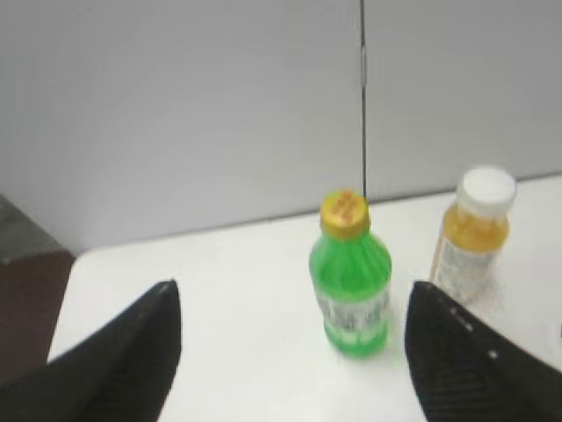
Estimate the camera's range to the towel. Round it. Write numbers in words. Not in frame.
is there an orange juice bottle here Yes.
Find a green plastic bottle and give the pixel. (351, 278)
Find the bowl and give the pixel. Not in this picture.
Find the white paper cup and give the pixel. Not in view.
